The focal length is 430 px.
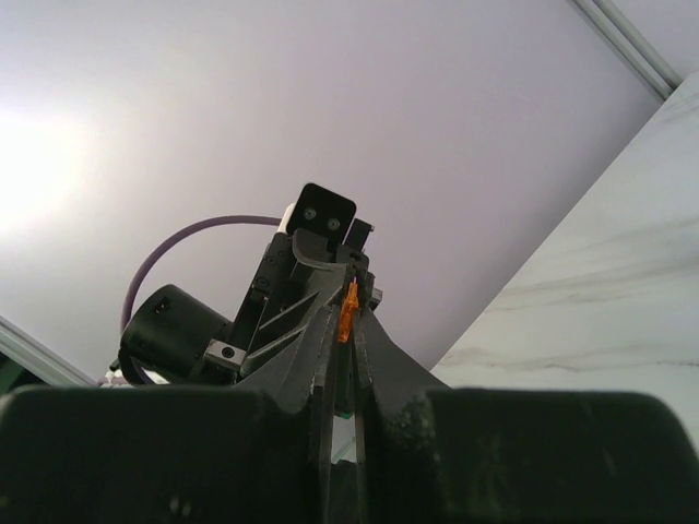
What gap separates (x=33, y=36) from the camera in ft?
2.203

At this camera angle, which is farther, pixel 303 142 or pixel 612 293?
pixel 303 142

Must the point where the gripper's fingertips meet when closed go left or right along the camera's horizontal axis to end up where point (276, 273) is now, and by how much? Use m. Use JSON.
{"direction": "left", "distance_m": 0.037}

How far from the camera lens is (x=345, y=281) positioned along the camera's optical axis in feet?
0.508

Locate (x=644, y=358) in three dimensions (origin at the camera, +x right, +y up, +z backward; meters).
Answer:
(0.267, -0.086, -0.388)

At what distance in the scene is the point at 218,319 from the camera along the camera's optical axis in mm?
297

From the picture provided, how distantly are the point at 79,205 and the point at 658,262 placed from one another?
834 millimetres

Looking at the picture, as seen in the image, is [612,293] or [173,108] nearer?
[612,293]

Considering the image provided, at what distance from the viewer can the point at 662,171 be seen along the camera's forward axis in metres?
0.561

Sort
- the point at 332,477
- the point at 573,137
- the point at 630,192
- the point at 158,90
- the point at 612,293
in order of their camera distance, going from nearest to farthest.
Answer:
the point at 332,477 → the point at 612,293 → the point at 630,192 → the point at 158,90 → the point at 573,137

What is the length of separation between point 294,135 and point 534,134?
0.417m

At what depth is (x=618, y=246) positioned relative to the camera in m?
0.530

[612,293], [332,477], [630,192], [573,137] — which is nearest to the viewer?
[332,477]

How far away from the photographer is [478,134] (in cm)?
74.0

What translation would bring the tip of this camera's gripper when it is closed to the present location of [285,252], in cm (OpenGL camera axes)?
(-3.4, 2.5, -10.6)

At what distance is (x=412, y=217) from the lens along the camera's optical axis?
754mm

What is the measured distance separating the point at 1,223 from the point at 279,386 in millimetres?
860

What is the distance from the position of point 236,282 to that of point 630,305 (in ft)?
1.911

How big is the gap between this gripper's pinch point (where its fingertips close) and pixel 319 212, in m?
0.160

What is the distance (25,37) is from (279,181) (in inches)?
17.75

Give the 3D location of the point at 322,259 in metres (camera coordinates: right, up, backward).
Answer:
(-0.017, 0.003, -0.241)

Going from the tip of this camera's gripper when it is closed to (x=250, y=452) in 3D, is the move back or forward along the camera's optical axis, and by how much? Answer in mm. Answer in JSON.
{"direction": "back", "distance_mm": 108}

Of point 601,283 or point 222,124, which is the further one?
point 222,124

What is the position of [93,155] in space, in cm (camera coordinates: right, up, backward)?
(-42.9, 18.1, -70.2)

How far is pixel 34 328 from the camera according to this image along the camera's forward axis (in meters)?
0.751

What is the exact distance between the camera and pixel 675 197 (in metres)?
0.506

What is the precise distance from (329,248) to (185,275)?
524 mm
